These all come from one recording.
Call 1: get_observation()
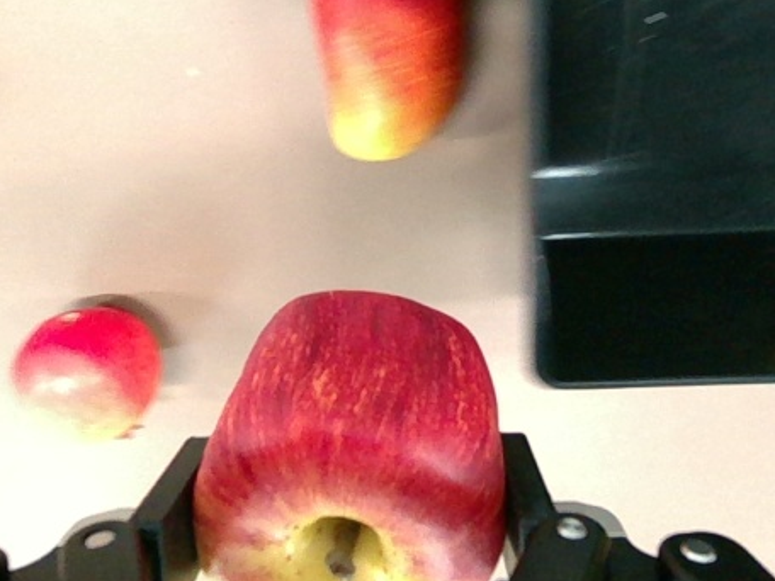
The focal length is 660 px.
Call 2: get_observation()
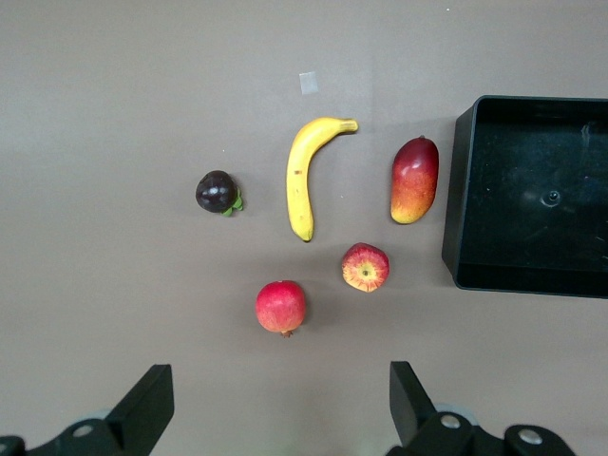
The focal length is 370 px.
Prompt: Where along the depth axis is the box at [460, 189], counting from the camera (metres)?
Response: 0.478 m

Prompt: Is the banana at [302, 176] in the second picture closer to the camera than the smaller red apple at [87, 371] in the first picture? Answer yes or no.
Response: No

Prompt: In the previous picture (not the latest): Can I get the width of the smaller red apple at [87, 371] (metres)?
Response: 0.077 m

